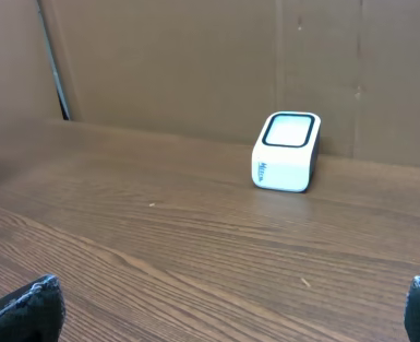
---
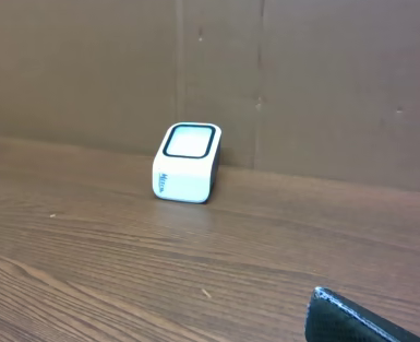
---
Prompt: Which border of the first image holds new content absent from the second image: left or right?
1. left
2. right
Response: 1. left

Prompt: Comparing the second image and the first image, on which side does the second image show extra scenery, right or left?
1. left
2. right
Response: 2. right

